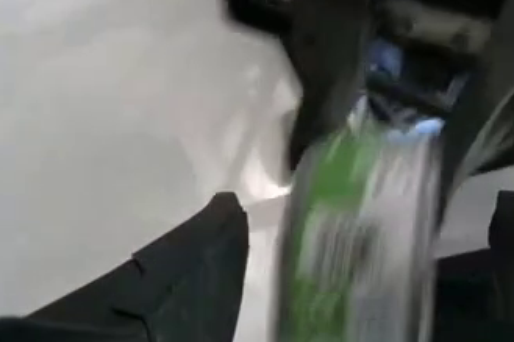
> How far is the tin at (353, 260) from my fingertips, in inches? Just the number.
0.4
